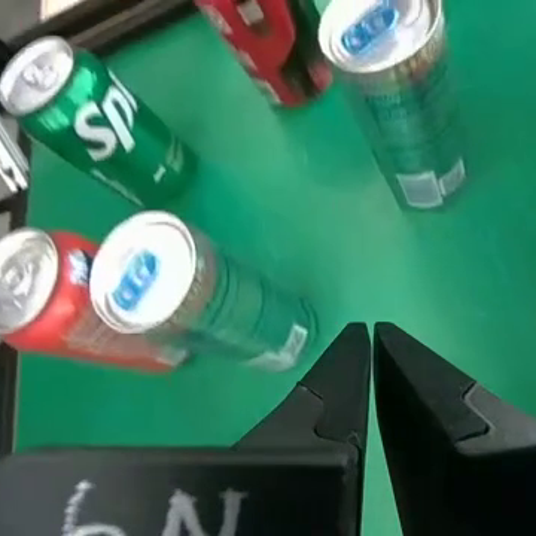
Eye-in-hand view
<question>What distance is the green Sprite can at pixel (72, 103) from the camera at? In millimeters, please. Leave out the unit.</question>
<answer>286</answer>
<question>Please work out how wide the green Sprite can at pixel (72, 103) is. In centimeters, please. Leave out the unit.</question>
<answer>6.1</answer>
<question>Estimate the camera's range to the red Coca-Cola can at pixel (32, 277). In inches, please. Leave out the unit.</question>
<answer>9.3</answer>
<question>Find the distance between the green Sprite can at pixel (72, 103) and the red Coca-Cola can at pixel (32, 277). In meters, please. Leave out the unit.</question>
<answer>0.114</answer>
